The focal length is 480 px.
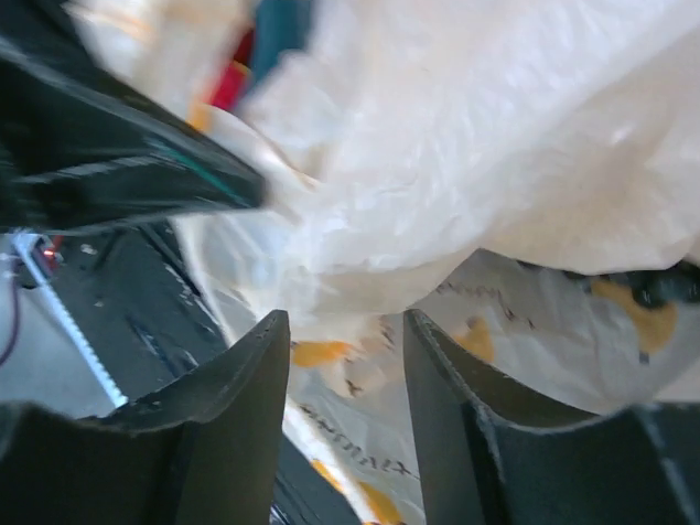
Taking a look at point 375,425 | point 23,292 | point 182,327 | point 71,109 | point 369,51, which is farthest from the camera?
point 23,292

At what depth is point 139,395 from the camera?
1.337 ft

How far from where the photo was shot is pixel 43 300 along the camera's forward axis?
49.1 centimetres

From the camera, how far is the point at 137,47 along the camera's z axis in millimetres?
143

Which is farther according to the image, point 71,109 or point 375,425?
point 375,425

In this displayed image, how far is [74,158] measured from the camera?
16.2cm

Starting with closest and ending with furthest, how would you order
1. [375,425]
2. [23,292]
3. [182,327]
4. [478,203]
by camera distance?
[478,203] < [375,425] < [182,327] < [23,292]

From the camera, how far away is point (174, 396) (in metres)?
0.080

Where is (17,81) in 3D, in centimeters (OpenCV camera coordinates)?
(-10.1, -5.5, 14.3)

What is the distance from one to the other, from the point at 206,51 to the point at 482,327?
0.201 meters

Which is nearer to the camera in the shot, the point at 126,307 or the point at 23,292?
the point at 126,307

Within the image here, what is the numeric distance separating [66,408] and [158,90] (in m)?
0.411

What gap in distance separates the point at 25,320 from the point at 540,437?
0.583m

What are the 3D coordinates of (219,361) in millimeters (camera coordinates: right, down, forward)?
(-27, 21, 99)

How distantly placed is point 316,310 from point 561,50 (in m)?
0.101

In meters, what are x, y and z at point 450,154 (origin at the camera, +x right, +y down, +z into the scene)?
(0.021, -0.022, 0.098)

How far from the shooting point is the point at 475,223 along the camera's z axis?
96mm

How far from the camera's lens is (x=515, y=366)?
27.9 cm

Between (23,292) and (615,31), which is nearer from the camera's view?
(615,31)

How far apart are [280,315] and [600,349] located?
20.6 cm

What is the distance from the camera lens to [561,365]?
0.885ft

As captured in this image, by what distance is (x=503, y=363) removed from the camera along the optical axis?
0.904 feet

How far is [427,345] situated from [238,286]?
10.9 centimetres
